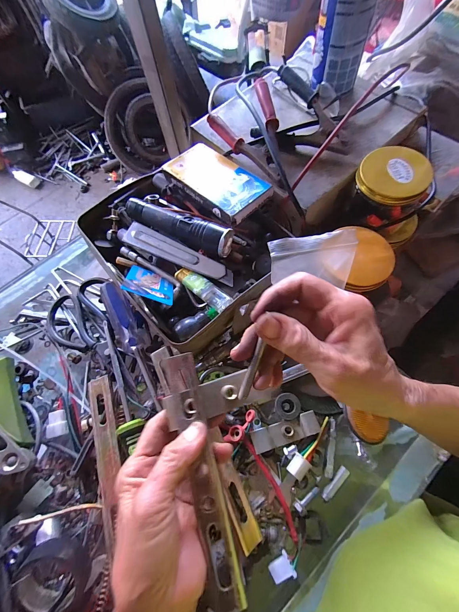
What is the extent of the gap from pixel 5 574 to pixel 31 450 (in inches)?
3.80

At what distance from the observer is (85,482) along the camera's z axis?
0.921 feet

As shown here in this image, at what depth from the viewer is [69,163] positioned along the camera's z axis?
192.3 cm

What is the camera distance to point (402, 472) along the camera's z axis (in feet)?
0.918

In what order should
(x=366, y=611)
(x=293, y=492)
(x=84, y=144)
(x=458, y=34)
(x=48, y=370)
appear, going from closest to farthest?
(x=366, y=611), (x=293, y=492), (x=48, y=370), (x=458, y=34), (x=84, y=144)

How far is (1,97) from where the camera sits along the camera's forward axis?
186.7 centimetres

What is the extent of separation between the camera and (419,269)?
463 millimetres

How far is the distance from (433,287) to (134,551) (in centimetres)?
55.2

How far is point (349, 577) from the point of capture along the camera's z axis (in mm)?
199

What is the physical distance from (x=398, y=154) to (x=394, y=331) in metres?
0.256

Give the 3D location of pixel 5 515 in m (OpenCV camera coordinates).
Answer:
(-0.223, 0.208, 0.258)

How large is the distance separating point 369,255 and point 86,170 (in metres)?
2.200

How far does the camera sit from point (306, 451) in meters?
0.272

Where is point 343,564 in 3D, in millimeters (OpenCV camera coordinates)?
(92, 208, 209)

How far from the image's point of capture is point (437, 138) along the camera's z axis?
0.388 m

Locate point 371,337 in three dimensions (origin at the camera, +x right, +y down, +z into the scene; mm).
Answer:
(94, 21, 171)

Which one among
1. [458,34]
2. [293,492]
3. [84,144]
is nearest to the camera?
[293,492]

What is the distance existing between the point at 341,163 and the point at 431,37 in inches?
14.87

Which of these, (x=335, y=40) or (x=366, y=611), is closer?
(x=366, y=611)

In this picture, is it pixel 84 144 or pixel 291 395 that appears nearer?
pixel 291 395

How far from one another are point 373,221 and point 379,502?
0.331 metres

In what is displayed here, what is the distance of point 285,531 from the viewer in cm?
25.7

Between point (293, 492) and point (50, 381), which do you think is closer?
point (293, 492)
